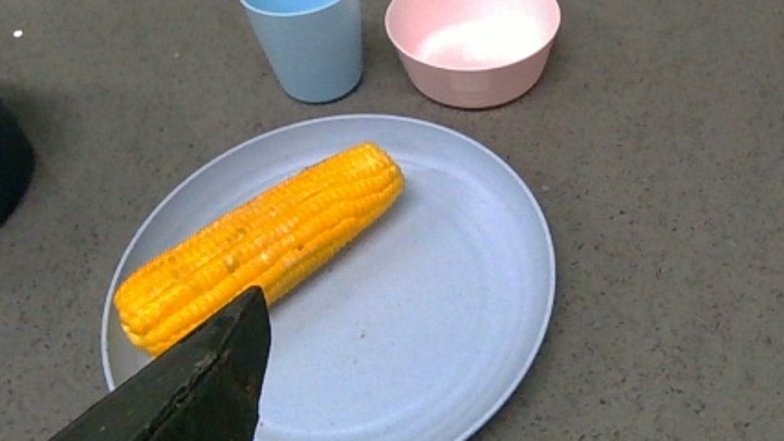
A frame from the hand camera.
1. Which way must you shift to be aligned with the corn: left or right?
left
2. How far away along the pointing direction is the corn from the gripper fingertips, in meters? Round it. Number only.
0.21
